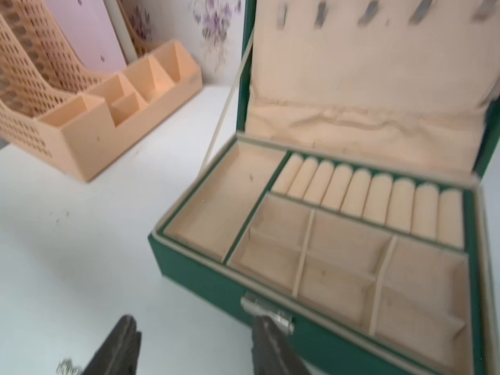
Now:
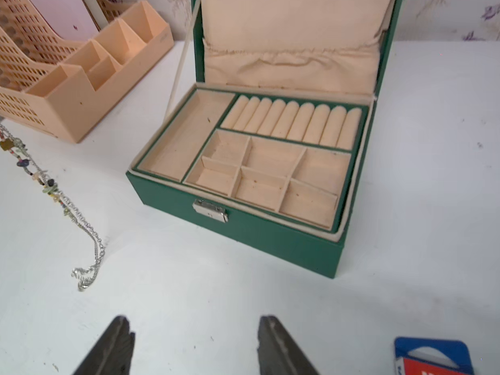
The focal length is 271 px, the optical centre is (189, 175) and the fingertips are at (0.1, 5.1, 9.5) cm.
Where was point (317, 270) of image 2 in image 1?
out of view
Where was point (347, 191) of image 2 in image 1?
[483, 319]
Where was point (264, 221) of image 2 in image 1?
[359, 351]
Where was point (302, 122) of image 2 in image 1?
[380, 198]
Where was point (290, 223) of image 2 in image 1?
[405, 363]
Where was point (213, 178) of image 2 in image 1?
[263, 259]
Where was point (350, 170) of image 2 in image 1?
[474, 282]
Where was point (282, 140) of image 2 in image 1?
[358, 220]
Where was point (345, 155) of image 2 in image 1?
[458, 256]
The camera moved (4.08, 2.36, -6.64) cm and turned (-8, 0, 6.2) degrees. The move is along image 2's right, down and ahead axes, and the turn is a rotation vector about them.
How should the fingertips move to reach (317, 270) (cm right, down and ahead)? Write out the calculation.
Same point in image 1: out of view, so can't triangulate
Depth ≈ 24.7 cm
Right of the camera ≈ 11.7 cm
Down from the camera ≈ 8.1 cm
From the fingertips = (right, down, depth) − fingertips = (11.7, 8.1, 24.7) − (0.1, 5.1, 9.5) = (11.6, 3.0, 15.2) cm
Would closing now pinch that exact spot? no
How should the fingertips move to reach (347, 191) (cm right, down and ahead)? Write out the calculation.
Same point in image 1: (483, 319)
Lens distortion: small
Without the rotation = (483, 319) rotated by (8, 0, -6.2) degrees = (479, 244)
Disparity in x = 479 − 347 = 132 px
Pixels from centre = 479 − 189 = 290 px
Depth = (focal length × move right − pixels from centre × move ahead) ÷ disparity = (271 × 4.08 − 290 × (-6.64)) ÷ 132 = (1105.68 − (-1925.6)) ÷ 132 = 3031.28 ÷ 132 = 23.0 cm
Right of the camera ≈ 13.5 cm
Down from the camera ≈ 1.2 cm
From the fingertips = (right, down, depth) − fingertips = (13.5, 1.2, 23.0) − (0.1, 5.1, 9.5) = (13.4, -3.9, 13.5) cm
Would closing now pinch that exact spot? no
